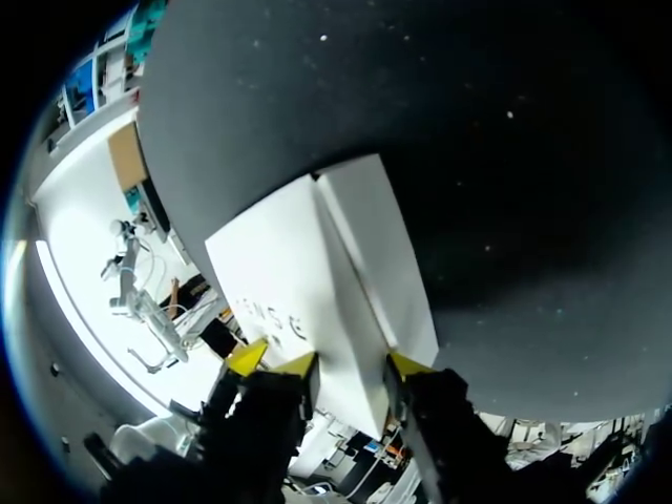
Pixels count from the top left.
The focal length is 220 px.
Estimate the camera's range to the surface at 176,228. roughly 49.4 centimetres
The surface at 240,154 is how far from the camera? roughly 13.8 centimetres
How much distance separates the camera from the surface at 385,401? roughly 10.5 centimetres
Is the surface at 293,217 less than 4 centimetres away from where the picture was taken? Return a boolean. false
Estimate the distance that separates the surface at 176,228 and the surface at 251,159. roughly 57.3 centimetres
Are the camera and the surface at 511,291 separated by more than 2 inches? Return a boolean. true
